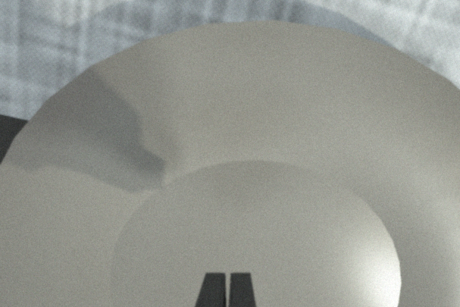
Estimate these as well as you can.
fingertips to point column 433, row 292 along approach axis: 3.2 centimetres
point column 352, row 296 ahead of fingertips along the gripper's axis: 3.7 centimetres
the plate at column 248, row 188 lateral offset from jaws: 0.7 centimetres to the right
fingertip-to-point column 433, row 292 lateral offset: 10.2 centimetres to the right
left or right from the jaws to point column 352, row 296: right
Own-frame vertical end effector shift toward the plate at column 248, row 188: up
